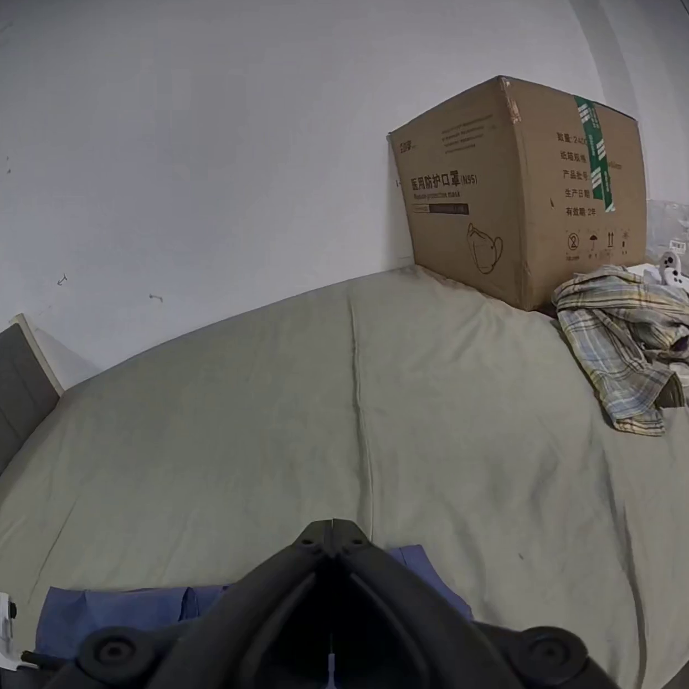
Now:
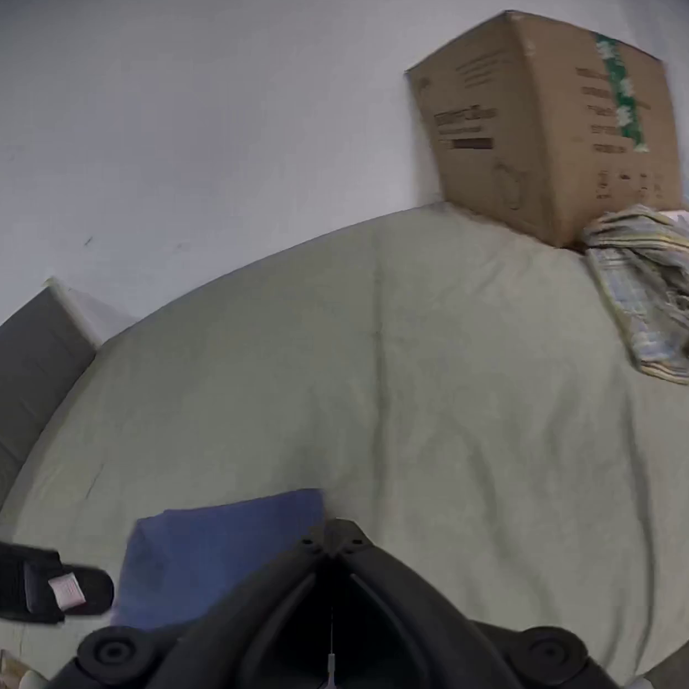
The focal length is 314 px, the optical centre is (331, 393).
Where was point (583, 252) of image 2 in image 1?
[554, 315]
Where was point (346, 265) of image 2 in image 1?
[320, 328]
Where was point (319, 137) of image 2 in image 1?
[298, 197]
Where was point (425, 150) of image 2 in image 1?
[399, 214]
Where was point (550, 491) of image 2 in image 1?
[537, 557]
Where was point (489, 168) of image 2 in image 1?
[462, 233]
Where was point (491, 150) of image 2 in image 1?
[467, 216]
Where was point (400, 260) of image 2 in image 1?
[374, 325]
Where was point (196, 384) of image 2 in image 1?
[165, 445]
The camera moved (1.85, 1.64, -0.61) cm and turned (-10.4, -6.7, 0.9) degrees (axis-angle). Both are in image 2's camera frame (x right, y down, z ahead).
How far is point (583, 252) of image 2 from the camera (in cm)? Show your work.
Same point in image 1: (554, 315)
Lens distortion: too large to triangulate
Depth ~ 43.8 cm
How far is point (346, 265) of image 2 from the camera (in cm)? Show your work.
Same point in image 1: (320, 328)
Lens distortion: too large to triangulate
Depth ~ 68.0 cm
